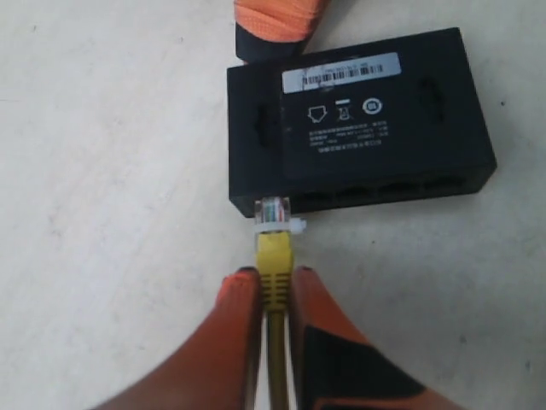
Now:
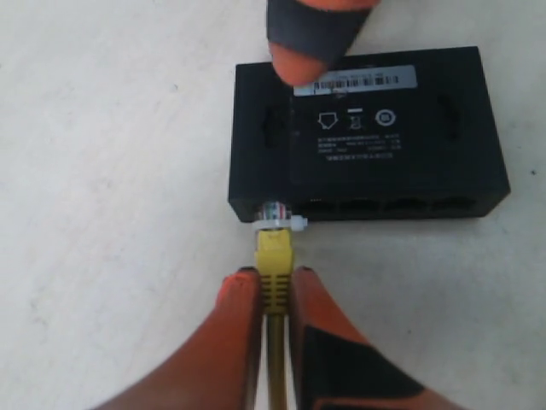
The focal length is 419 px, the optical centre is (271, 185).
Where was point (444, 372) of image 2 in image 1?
[415, 294]
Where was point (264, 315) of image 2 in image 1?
moved
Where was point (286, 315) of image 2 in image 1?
moved
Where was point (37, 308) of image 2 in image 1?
[60, 234]
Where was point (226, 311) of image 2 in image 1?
on the gripper
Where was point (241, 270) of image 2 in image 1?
on the gripper
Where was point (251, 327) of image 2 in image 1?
on the gripper
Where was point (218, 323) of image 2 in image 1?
on the gripper
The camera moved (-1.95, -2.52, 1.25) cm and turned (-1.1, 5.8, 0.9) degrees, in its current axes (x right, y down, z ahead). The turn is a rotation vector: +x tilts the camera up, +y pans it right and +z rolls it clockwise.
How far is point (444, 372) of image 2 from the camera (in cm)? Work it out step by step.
Match in image 1: (415, 294)
Lens distortion: small
Without the rotation = (415, 294) rotated by (1.1, -5.8, -0.9) degrees = (370, 281)
Parallax in y = 281 - 372 = -91 px
Pixels from centre = 281 - 185 = 96 px
Depth = (focal length × move down - pixels from centre × move ahead) / parallax = (419 × (-2.52) - 96 × 1.25) / (-91) = (-1055.88 - 120) / (-91) = -1175.88 / (-91) = 12.9 cm
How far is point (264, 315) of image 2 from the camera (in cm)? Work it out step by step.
Match in image 1: it moved, so can't triangulate
Estimated depth ≈ 11.5 cm
